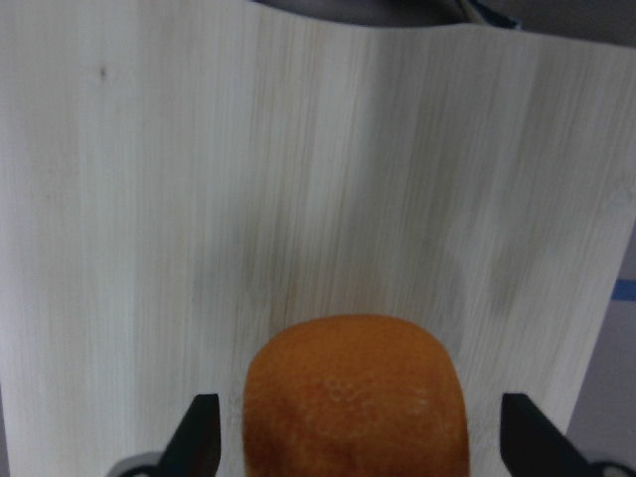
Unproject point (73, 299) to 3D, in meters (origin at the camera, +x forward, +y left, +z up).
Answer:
(0.175, 0.094, -0.022)

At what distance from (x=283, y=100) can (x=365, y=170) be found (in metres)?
0.037

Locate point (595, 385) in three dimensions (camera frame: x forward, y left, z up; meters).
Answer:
(0.208, -0.125, -0.066)

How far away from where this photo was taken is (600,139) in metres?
0.167

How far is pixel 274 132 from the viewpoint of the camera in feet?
0.527

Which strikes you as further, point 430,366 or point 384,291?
point 384,291

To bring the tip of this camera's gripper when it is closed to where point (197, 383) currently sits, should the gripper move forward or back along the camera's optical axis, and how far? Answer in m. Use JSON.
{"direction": "forward", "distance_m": 0.027}

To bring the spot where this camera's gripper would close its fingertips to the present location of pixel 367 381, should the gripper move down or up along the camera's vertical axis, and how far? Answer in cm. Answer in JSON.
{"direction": "up", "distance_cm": 1.8}

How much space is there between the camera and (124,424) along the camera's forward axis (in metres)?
0.191

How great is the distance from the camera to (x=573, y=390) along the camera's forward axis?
0.199 m

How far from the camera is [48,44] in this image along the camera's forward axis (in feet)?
0.490

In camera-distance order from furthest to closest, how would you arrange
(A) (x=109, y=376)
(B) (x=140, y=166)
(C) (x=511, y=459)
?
(A) (x=109, y=376), (B) (x=140, y=166), (C) (x=511, y=459)

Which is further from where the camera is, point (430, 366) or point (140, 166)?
point (140, 166)

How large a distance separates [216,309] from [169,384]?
39mm

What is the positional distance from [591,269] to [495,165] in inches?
2.37

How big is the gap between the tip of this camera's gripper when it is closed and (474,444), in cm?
7.8

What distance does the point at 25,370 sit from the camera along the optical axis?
0.183 meters

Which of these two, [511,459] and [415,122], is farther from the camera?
[415,122]

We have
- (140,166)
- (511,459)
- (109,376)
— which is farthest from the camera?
(109,376)

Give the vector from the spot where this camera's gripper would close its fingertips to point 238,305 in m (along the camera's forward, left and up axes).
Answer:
(0.018, 0.044, 0.032)

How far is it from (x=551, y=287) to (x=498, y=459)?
0.084 meters

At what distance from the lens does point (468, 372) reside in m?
0.192

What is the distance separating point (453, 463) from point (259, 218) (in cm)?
10.0

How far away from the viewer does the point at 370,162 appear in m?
0.165

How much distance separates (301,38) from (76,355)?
0.482ft

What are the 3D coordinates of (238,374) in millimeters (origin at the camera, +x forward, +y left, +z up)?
(187, 33, -54)

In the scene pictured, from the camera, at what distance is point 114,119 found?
157 millimetres
